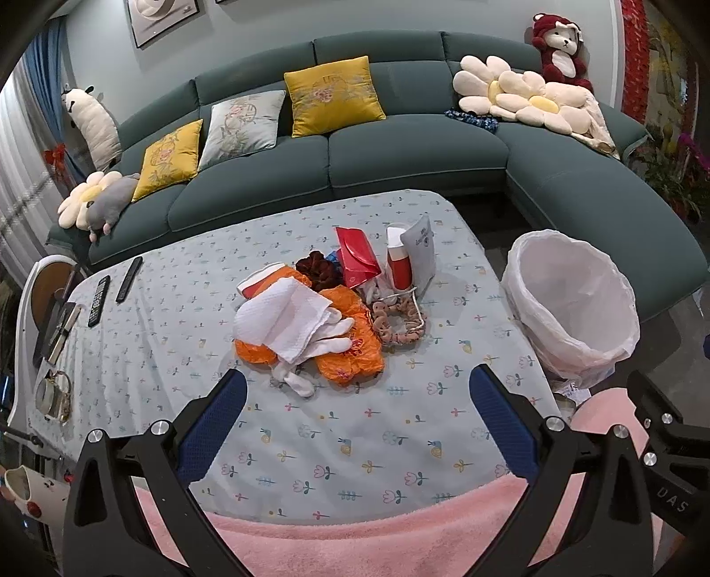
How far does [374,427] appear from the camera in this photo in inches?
10.64

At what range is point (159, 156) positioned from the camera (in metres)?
1.019

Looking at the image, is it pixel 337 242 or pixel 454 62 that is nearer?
pixel 337 242

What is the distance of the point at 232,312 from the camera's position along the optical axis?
41.0 centimetres

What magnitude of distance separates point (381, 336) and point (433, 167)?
0.762 m

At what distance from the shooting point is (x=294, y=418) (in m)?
0.288

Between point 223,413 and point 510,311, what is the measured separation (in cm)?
35.7

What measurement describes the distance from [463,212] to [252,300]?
113.4cm

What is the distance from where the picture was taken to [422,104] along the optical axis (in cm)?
111.5

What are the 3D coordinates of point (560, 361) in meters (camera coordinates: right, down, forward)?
(0.260, 0.094, 0.268)

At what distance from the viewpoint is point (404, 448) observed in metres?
0.249

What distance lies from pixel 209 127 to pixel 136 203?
55.1cm

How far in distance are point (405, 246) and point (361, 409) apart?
198 millimetres

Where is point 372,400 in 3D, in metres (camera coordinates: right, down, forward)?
(0.018, 0.127, 0.292)

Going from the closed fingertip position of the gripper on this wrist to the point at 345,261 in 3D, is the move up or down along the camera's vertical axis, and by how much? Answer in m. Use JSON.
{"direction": "up", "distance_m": 0.069}

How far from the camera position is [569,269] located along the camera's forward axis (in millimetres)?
405

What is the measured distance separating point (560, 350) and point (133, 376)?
656 millimetres

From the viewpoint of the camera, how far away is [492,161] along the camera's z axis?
84.8 centimetres

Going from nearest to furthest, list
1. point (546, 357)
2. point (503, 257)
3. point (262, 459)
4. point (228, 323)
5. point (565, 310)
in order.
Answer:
1. point (262, 459)
2. point (546, 357)
3. point (228, 323)
4. point (565, 310)
5. point (503, 257)

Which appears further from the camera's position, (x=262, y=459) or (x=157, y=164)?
(x=157, y=164)

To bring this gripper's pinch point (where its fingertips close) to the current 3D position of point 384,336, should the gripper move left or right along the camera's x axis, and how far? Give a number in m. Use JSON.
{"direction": "right", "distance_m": 0.034}

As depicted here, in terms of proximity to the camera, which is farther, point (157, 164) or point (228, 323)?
point (157, 164)

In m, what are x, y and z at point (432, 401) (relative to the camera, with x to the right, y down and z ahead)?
(0.085, 0.127, 0.280)

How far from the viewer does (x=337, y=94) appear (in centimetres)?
99.1

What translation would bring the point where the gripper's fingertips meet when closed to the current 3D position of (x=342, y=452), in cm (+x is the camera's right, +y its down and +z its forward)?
(-1.5, 14.2, 12.4)

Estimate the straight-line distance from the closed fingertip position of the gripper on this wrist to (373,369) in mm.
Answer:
181

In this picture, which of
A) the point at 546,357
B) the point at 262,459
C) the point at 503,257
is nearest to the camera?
the point at 262,459
